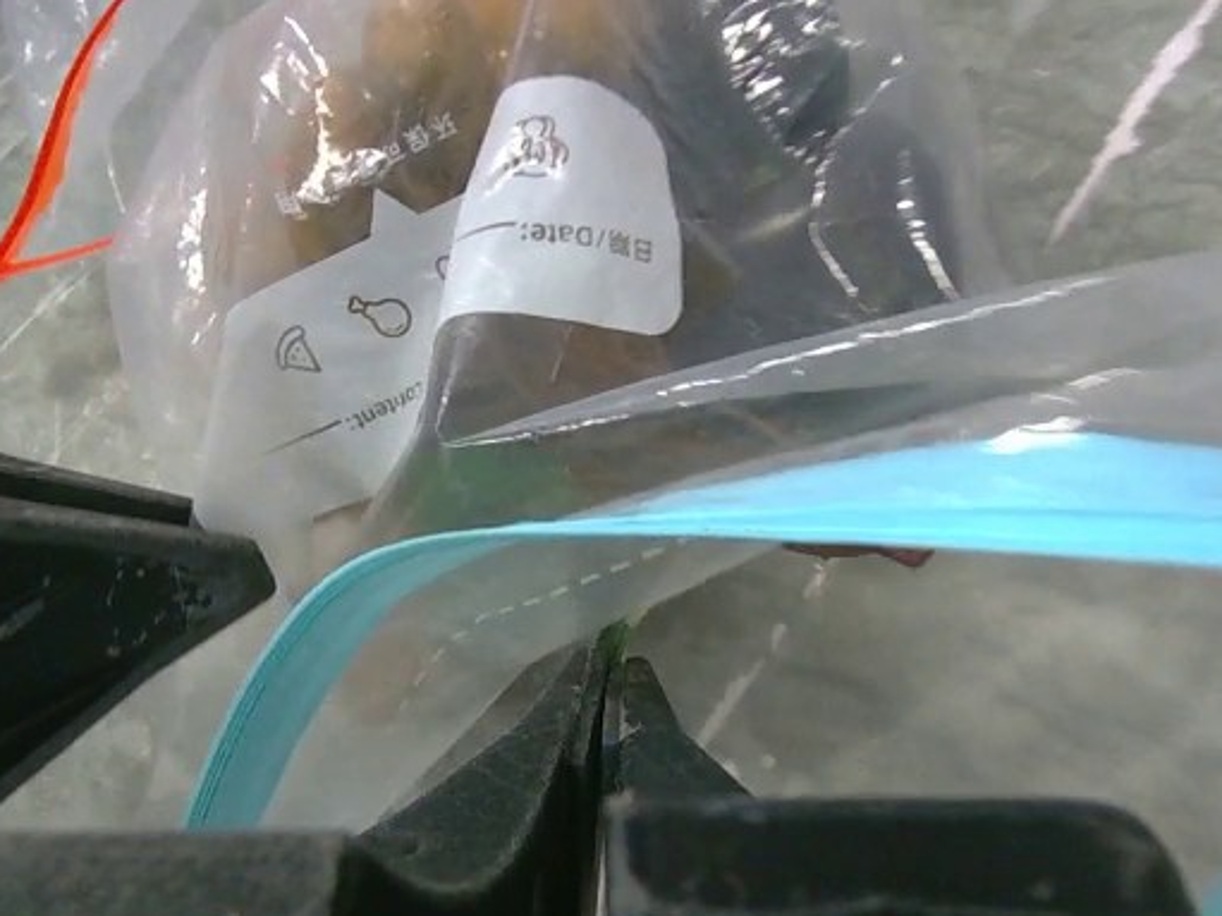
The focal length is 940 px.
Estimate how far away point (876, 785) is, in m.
0.189
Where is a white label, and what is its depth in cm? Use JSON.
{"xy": [567, 233], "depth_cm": 13.5}
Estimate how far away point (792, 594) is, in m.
0.207
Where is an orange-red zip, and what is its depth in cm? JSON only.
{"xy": [58, 125], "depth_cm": 27.7}
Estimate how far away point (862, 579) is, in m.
0.202
